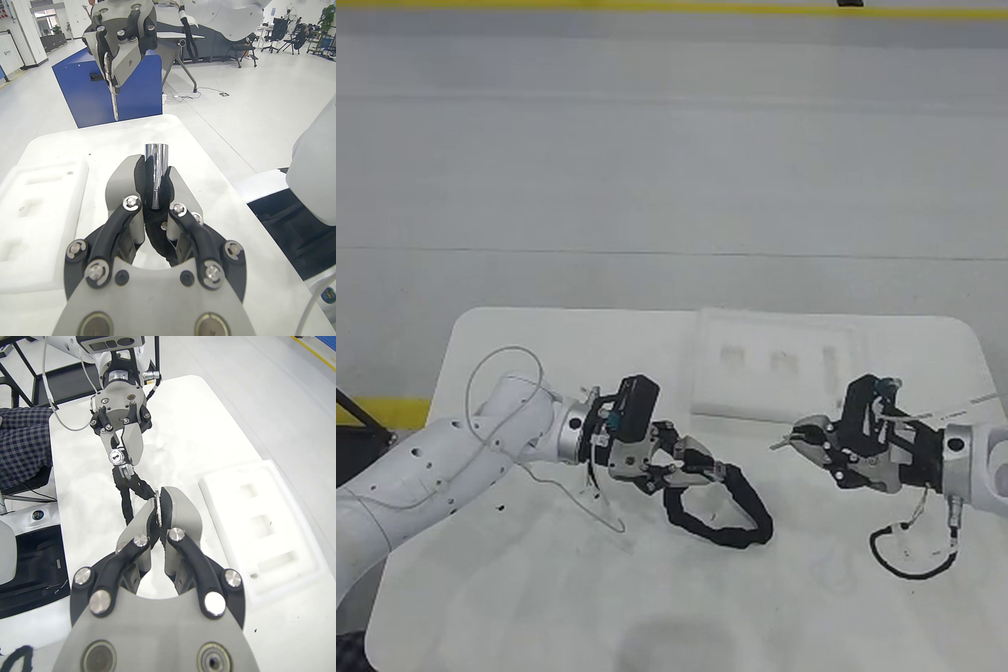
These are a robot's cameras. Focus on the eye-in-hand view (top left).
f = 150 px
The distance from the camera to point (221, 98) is 242 centimetres.
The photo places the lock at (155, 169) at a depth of 12 centimetres.
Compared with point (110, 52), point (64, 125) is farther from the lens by 169 centimetres.
